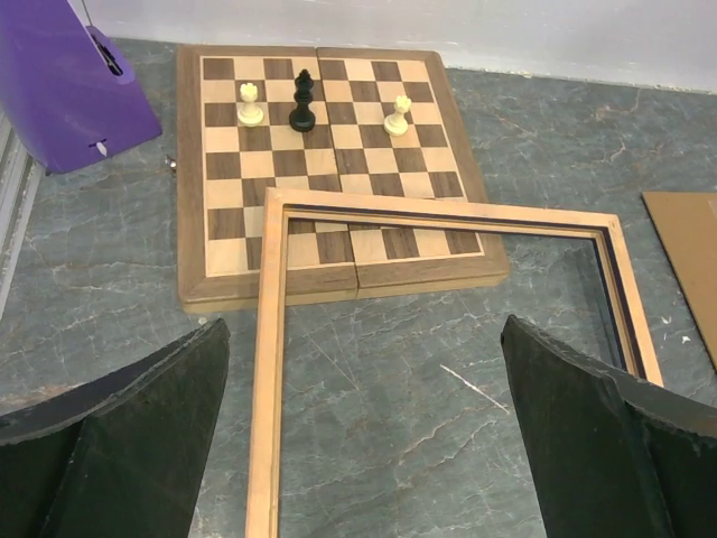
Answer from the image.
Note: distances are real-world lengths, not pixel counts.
The distance separating the spot at <179, 201> and the spot at <602, 89> is roughly 54 cm.
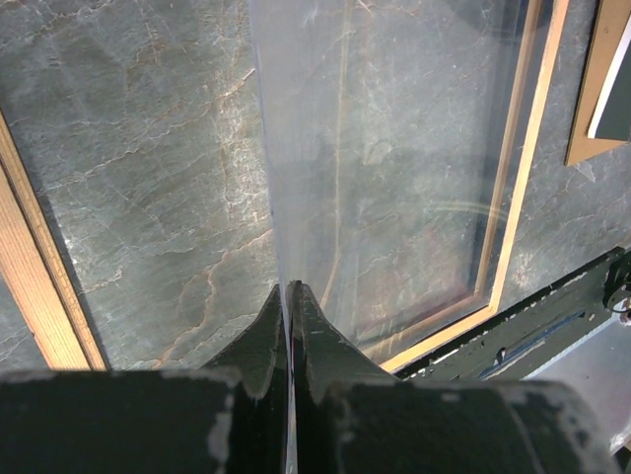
The distance separating the spot at <401, 265> and the spot at <227, 310> is roughly 14 cm.
